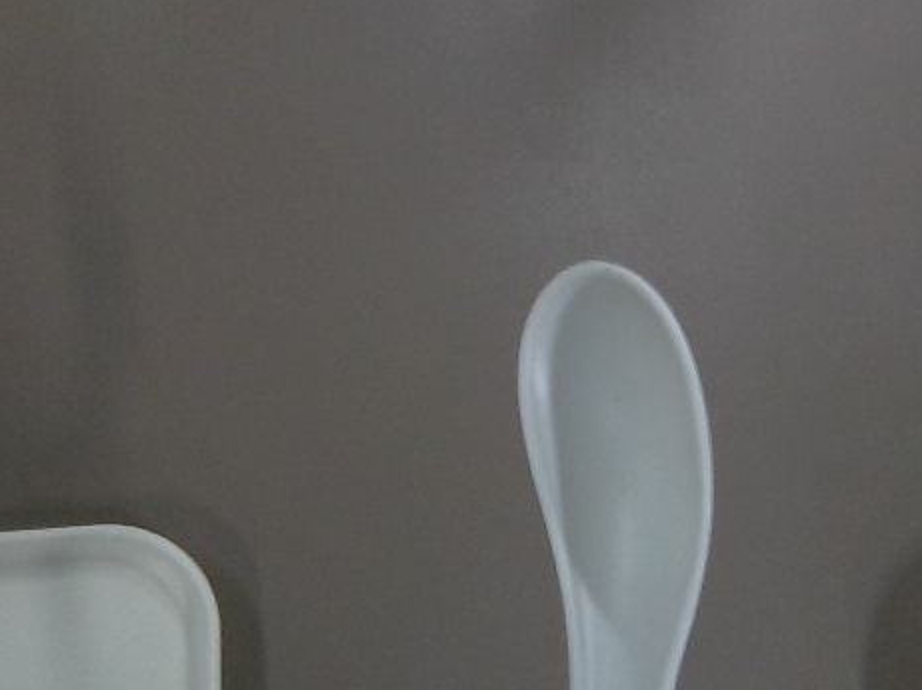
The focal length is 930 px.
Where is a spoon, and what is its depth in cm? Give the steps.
Position in the image: (611, 391)
Opposite edges: (553, 549), (708, 531)
Size in pixels = √((708 - 553)² + (549 - 531)²) = 156 px
Physical size ≈ 3.3 cm
Distance = focal length · physical size / size in pixels = 930 · 3.3 / 156 = 19.7 cm
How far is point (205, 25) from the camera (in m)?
0.346
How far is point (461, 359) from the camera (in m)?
0.342
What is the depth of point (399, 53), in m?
0.368
